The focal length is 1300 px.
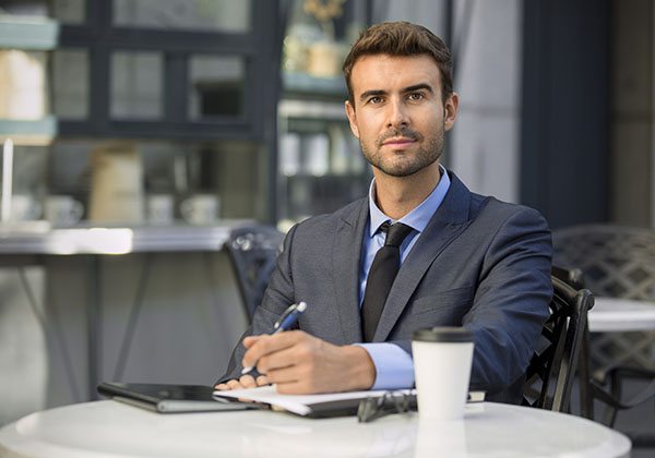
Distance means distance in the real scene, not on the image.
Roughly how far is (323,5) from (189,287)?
5.34 feet

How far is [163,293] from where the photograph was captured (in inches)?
239

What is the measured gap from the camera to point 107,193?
5859mm

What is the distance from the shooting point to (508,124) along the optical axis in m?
7.50

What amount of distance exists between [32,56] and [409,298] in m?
3.75

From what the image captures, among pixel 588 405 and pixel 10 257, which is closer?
pixel 588 405

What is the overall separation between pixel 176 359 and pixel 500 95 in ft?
8.41

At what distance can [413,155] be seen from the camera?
2.50 meters

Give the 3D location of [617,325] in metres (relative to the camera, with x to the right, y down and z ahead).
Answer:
(0.94, 0.31, 4.20)

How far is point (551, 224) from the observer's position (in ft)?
25.5

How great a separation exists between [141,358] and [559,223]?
2.97m

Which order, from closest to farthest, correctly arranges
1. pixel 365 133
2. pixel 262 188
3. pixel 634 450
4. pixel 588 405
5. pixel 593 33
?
pixel 365 133 < pixel 588 405 < pixel 634 450 < pixel 262 188 < pixel 593 33

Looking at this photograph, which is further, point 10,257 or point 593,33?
point 593,33

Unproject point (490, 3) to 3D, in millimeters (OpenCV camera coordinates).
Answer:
(927, -1280, 7355)

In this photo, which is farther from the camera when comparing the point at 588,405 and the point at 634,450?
the point at 634,450

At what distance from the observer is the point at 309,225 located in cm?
274

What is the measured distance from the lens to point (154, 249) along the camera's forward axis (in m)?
5.70

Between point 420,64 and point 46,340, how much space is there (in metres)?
3.71

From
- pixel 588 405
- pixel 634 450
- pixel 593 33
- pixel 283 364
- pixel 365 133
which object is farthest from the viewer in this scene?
pixel 593 33

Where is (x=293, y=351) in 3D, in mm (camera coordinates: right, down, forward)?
(-52, 186, 1959)

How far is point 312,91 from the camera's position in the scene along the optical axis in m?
6.53

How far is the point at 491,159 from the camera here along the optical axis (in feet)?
24.3

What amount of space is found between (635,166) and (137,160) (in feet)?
11.0
